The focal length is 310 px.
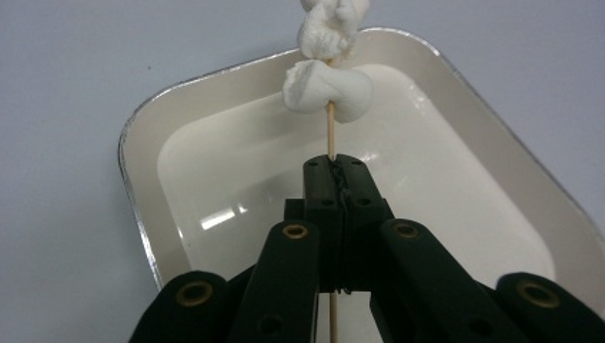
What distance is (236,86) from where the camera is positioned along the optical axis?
0.465ft

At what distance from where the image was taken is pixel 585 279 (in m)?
0.12

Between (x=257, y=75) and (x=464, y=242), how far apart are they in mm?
116

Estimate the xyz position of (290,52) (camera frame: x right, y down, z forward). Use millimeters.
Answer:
(-6, -56, 144)

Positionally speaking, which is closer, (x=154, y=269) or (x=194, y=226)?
(x=154, y=269)

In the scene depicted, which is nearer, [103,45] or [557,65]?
[103,45]

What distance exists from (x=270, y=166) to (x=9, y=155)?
0.11 m

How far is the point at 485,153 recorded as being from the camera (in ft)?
0.47

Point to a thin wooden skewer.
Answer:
(330, 135)

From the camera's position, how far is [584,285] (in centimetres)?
11.6

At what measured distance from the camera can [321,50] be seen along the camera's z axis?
0.09 m

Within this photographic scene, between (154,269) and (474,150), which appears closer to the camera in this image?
(154,269)

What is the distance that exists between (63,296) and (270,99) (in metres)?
0.11

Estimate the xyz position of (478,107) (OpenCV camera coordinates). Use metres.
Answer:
(0.081, -0.029, 0.141)

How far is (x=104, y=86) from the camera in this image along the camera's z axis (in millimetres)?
151

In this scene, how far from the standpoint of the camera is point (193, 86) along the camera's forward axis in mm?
132

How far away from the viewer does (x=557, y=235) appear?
125 millimetres

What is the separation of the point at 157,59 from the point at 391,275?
0.514 ft
